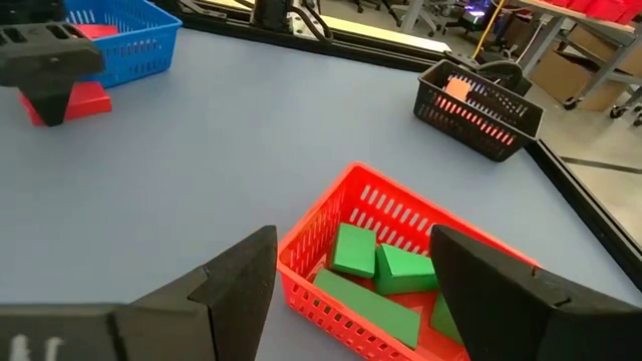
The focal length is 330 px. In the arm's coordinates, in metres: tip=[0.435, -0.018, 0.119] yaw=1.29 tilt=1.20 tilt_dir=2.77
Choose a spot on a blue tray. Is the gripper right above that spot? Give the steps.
Blue tray: at (125, 39)
Spot straight below the gripper: below the picture
Offset right in the picture ≈ -0.184 m
Offset up in the picture ≈ 0.240 m
Picture right, in the arm's axes = (cos(yaw), sin(yaw)) = (cos(1.29), sin(1.29)) = (0.277, 0.961)
Picture up, in the arm's axes = (-sin(yaw), cos(yaw)) = (-0.961, 0.277)
Move = offset right · picture right + offset up · picture up = -0.184 · (0.277, 0.961) + 0.240 · (-0.961, 0.277) = (-0.282, -0.110) m
Target = tip + move = (0.435, -0.018) + (-0.282, -0.110) = (0.153, -0.128) m
Distance to move = √((-0.282)² + (-0.110)²) = 0.303 m
Lined up (within 0.02 m)? 0.303 ≥ 0.02, so no
